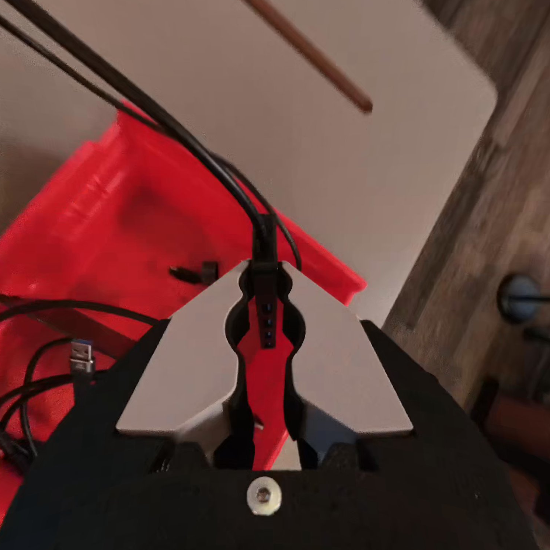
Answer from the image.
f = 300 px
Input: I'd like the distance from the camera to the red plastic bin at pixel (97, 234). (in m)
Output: 0.248 metres
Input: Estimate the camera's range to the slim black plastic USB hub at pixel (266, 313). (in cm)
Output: 14.0 centimetres
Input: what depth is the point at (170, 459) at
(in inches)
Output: 2.3 inches
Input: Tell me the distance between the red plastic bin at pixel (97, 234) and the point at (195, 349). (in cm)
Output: 21.5 centimetres
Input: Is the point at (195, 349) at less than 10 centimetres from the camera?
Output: Yes
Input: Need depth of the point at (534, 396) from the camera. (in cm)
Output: 148.1 centimetres
